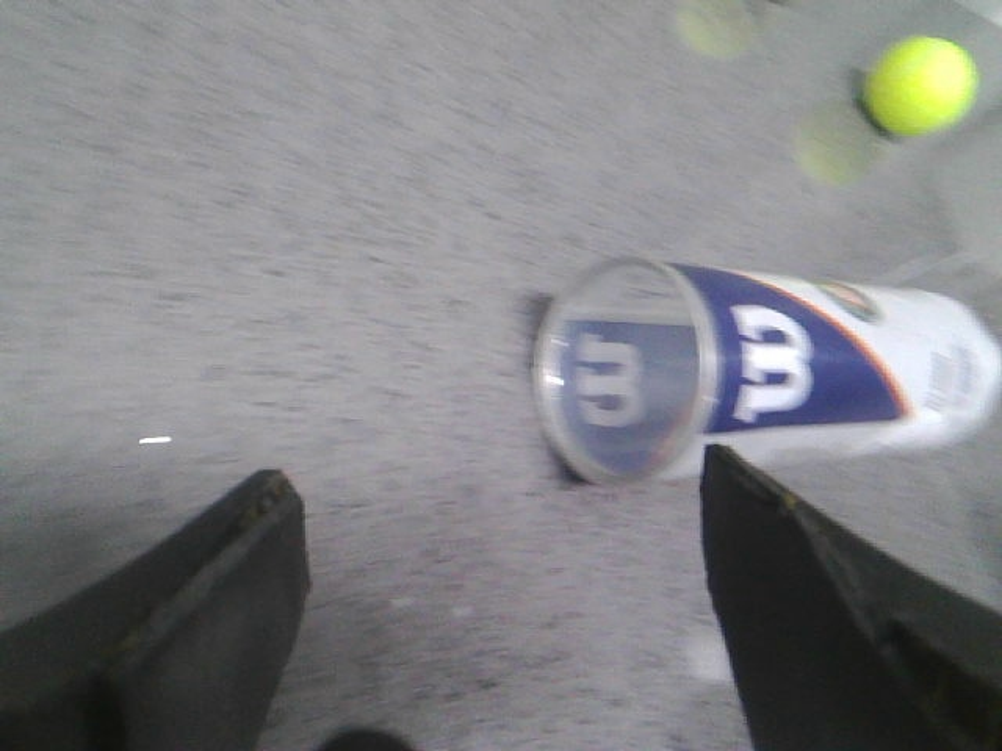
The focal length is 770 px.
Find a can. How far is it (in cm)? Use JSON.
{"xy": [916, 379], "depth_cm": 27.9}
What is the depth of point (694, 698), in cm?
26.1
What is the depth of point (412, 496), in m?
0.233
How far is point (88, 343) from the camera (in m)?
0.200
